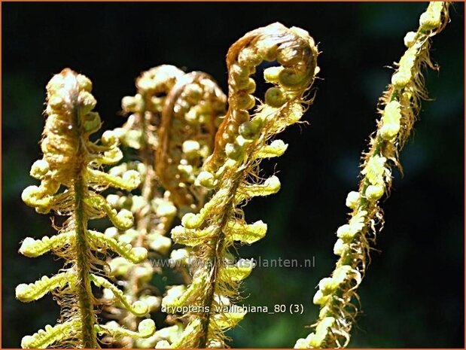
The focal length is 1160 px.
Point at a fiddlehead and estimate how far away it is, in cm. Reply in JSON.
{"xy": [149, 198], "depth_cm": 53.8}
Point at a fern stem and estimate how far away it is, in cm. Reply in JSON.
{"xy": [83, 267], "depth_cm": 39.3}
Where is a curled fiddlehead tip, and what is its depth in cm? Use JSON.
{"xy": [79, 204], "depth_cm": 38.2}
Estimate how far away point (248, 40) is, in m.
0.360
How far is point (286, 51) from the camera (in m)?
0.357
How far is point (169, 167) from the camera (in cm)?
52.4
